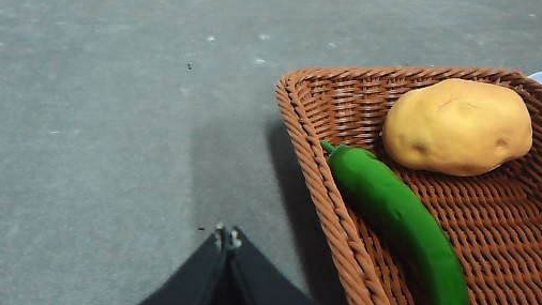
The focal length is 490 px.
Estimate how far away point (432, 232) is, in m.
0.25
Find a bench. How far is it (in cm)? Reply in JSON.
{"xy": [70, 133], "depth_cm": 39.2}
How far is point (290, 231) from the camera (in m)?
0.30
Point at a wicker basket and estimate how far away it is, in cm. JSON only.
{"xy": [304, 118], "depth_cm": 29.6}
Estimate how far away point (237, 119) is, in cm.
42.2
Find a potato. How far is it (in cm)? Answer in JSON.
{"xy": [457, 126], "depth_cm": 30.0}
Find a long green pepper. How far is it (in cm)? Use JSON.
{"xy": [401, 225], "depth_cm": 25.7}
